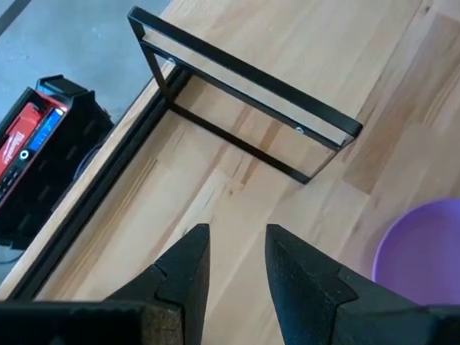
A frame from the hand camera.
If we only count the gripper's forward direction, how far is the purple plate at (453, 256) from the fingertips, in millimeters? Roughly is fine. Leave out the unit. 217
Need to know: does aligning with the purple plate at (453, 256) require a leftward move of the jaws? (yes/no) no
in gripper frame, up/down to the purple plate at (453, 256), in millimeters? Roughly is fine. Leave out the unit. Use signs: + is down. +147
